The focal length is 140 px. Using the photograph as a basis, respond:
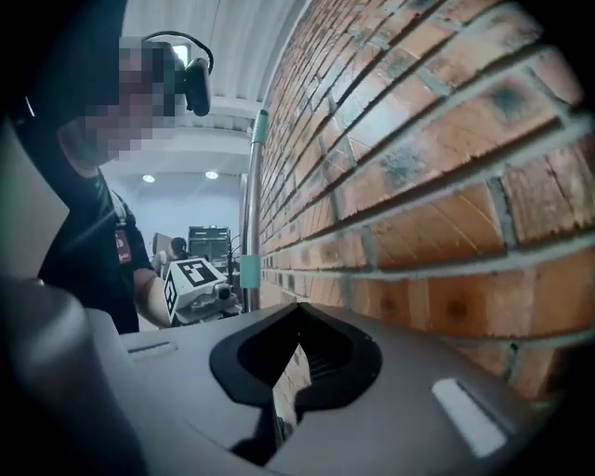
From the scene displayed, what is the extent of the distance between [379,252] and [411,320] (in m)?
0.072

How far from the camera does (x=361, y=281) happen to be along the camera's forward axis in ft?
0.502

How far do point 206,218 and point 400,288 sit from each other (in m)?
5.031

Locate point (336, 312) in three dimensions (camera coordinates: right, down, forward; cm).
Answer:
(2.5, 5.3, 8.7)

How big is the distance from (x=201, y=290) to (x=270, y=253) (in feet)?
1.283

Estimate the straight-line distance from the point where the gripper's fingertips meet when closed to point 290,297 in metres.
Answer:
0.284

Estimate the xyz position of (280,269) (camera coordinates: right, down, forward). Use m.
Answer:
(-0.059, 0.109, 0.441)

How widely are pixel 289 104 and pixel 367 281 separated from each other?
0.541 meters

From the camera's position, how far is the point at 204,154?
4.500 feet

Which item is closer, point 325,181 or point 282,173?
point 325,181

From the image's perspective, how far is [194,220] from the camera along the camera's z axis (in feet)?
12.732

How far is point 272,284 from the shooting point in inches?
21.03

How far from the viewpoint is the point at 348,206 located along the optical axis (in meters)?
0.171

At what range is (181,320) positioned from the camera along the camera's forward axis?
13.0 centimetres

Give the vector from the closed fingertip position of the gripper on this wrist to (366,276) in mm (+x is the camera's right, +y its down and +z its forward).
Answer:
(83, -6, 39)

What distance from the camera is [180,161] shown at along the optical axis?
4.441 feet

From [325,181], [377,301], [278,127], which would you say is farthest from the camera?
[278,127]

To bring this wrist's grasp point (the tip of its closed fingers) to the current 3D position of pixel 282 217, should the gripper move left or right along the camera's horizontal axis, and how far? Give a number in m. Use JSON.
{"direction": "left", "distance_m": 0.042}

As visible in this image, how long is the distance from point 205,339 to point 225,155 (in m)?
1.941

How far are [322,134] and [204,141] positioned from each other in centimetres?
187.2

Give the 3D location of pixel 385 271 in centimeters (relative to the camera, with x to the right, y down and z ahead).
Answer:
(8.6, 3.6, 12.4)

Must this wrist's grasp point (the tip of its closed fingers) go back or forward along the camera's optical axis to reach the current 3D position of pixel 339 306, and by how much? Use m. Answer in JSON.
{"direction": "forward", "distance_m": 0.079}

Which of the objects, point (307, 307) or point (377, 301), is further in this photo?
point (377, 301)

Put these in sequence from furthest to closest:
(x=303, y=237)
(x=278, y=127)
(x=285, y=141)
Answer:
(x=278, y=127) → (x=285, y=141) → (x=303, y=237)

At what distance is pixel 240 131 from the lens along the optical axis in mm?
1517

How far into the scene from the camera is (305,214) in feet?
0.909

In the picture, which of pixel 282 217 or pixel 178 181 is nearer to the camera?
pixel 282 217
